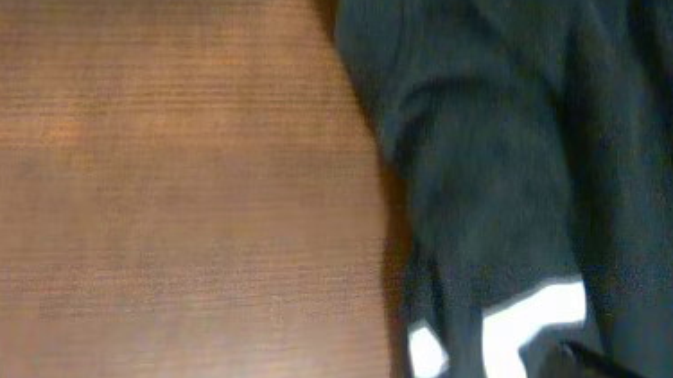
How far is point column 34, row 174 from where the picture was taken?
15.1 cm
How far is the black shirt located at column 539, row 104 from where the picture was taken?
21.3 cm
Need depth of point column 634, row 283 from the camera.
22.3 cm
